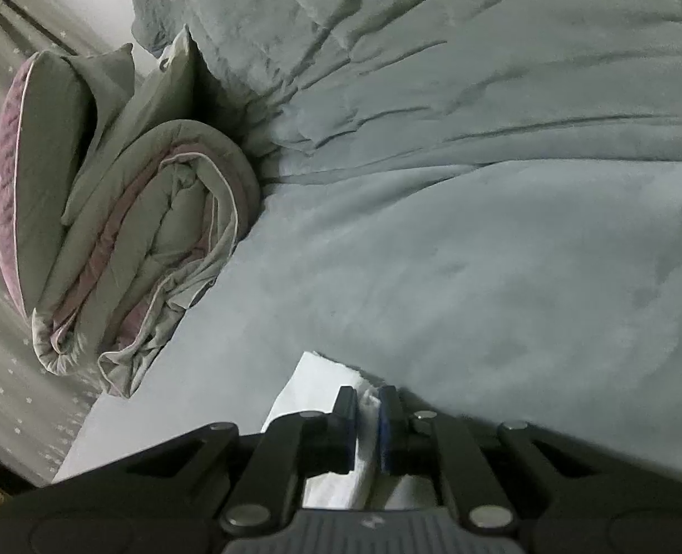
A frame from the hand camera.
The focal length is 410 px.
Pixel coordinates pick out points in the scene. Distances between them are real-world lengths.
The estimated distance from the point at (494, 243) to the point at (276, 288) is 19.8 centimeters.
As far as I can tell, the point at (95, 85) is 49.4 centimeters from the camera.
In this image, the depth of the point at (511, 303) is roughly 11.7 centimeters.
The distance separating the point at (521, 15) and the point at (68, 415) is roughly 246.8 centimeters.
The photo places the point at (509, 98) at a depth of 15.2 centimeters.
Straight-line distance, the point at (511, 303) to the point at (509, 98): 9.3 centimeters.
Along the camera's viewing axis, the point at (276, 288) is 30.6 centimeters out.
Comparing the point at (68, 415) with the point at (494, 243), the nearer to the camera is the point at (494, 243).
